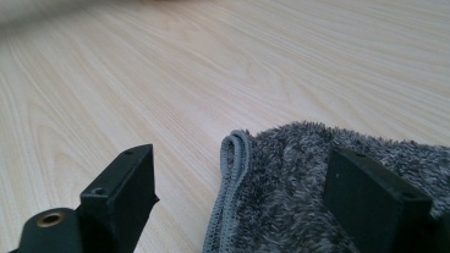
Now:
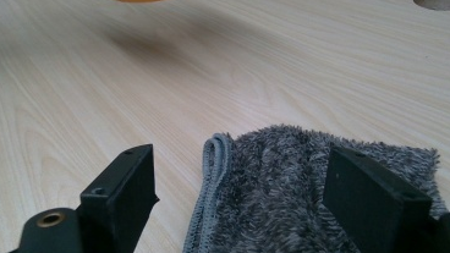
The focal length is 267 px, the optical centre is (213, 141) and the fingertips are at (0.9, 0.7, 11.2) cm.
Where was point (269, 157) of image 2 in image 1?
[291, 156]
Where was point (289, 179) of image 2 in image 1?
[316, 179]
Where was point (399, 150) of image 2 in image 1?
[432, 150]
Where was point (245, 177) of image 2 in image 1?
[266, 177]
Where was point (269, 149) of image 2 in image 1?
[291, 147]
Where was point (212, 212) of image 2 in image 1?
[232, 213]
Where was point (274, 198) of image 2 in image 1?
[301, 200]
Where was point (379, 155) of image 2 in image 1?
[410, 155]
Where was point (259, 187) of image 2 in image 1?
[282, 187]
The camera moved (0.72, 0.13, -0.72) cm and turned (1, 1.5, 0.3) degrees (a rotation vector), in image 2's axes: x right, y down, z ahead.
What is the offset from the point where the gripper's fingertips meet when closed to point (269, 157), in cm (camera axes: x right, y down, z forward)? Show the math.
In image 1: (291, 156)
Lens distortion: small
Corrected for the turn = (291, 156) rotated by (-1, -1.5, -0.3) degrees = (284, 160)
Disparity in x = 284 - 269 = 15 px
Pixels from centre = 284 - 213 = 71 px
Depth = (focal length * move right - pixels from centre * move ahead) / disparity = (267 * 0.72 - 71 * (-0.72)) / 15 = (192.24 - (-51.12)) / 15 = 243.36 / 15 = 16.2 cm
Right of the camera = (x - centre x) * depth / focal length = (269 - 213) * 16.2 / 267 = 3.4 cm
Down from the camera = (y - centre y) * depth / focal length = (157 - 141) * 16.2 / 267 = 1.0 cm
From the fingertips = (right, down, depth) - fingertips = (3.4, 1.0, 16.2) - (0.9, 0.7, 11.2) = (2.5, 0.3, 5.0) cm
Is that point where the fingertips would close? no
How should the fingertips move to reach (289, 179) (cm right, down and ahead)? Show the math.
In image 1: (316, 179)
Lens distortion: small
Corrected for the turn = (316, 179) rotated by (-1, -1.5, -0.3) degrees = (309, 183)
Disparity in x = 309 - 289 = 20 px
Pixels from centre = 309 - 213 = 96 px
Depth = (focal length * move right - pixels from centre * move ahead) / disparity = (267 * 0.72 - 96 * (-0.72)) / 20 = (192.24 - (-69.12)) / 20 = 261.36 / 20 = 13.1 cm
Right of the camera = (x - centre x) * depth / focal length = (289 - 213) * 13.1 / 267 = 3.7 cm
Down from the camera = (y - centre y) * depth / focal length = (179 - 141) * 13.1 / 267 = 1.9 cm
From the fingertips = (right, down, depth) - fingertips = (3.7, 1.9, 13.1) - (0.9, 0.7, 11.2) = (2.8, 1.2, 1.9) cm
Is that point where the fingertips would close? maybe
